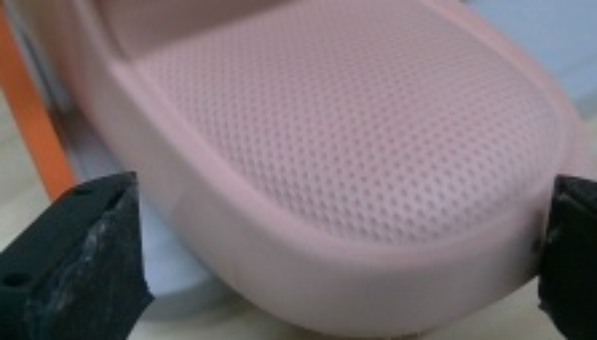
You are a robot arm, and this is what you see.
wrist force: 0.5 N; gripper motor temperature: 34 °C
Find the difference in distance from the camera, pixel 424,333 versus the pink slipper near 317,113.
0.022m
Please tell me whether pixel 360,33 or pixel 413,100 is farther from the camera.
pixel 360,33
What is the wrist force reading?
0.5 N
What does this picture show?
It shows a close view of a pink slipper with a dimpled footbed between two black gripper jaws, with a pale grey item beneath it and an orange strip at the left.
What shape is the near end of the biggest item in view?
Its near end is rounded, like a wide curve.
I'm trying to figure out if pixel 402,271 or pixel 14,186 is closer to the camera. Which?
pixel 402,271
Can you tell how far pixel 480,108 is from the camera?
0.105m
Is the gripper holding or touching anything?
Its jaws are open on either side of a pink slipper, and it isn't clear whether the right one is touching it.
